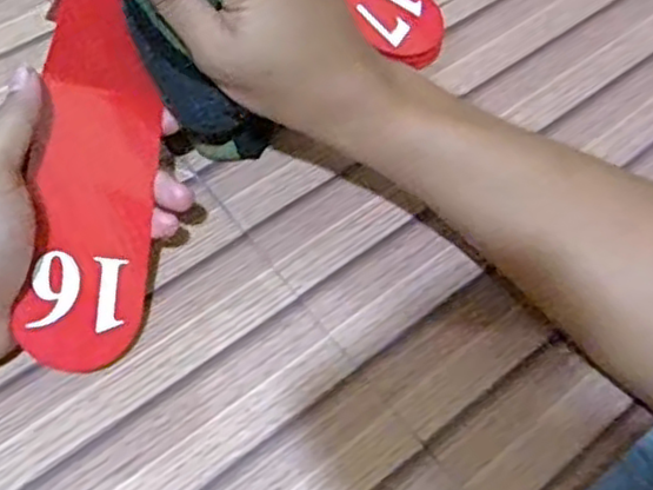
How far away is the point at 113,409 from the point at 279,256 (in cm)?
10.9

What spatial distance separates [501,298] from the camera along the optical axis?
16.17 inches

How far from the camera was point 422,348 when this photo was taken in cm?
39.8

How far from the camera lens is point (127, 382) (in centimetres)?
36.1

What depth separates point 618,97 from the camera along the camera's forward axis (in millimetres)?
502

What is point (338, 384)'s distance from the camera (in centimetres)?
38.3

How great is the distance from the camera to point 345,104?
14.10 inches

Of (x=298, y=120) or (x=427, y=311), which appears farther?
(x=427, y=311)

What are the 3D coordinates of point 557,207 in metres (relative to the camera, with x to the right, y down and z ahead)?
(0.097, -0.017, 0.367)

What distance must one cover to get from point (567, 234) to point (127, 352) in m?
0.198

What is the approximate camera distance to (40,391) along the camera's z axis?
349mm

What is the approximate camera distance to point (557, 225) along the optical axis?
36.6cm

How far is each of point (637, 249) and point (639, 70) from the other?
0.194m

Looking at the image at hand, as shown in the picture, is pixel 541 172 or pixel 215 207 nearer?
pixel 541 172

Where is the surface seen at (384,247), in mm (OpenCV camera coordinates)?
(27, 0, 418)

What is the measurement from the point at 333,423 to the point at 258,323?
56mm

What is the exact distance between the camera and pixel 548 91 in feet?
1.635

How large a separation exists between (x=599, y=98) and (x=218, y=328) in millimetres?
273

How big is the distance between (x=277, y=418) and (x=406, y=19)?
0.812 ft

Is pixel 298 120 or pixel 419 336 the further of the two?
pixel 419 336

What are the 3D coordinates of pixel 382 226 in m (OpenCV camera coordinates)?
(0.027, -0.010, 0.423)
